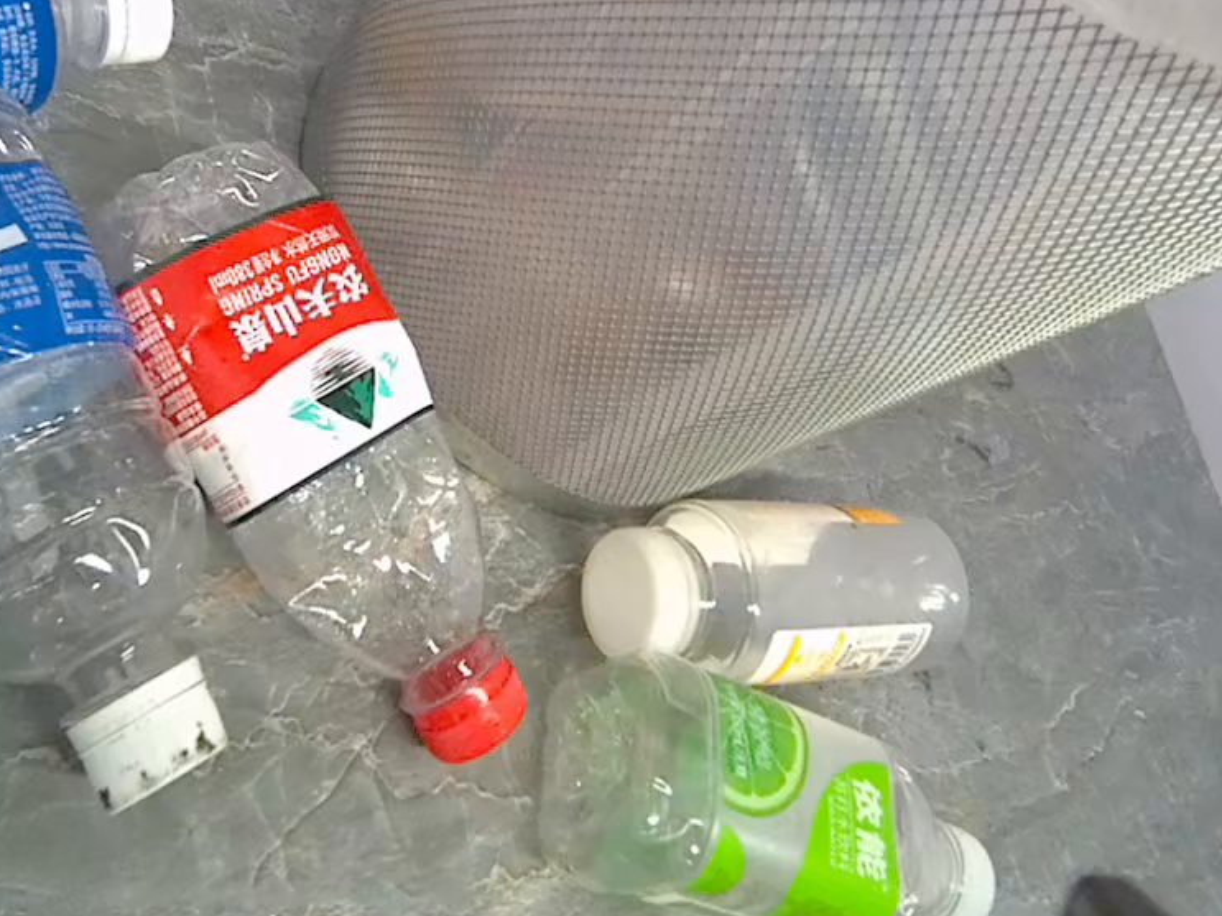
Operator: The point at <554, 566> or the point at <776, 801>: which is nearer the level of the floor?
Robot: the point at <554, 566>
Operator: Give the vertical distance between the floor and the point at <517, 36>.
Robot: around 4.6 inches
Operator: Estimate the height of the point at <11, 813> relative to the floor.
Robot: around 0.0 inches
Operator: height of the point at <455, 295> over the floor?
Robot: around 2.1 inches
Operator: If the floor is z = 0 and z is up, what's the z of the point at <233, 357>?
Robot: around 1.9 inches
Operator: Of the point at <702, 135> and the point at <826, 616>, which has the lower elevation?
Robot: the point at <826, 616>
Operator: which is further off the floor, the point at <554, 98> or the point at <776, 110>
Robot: the point at <776, 110>
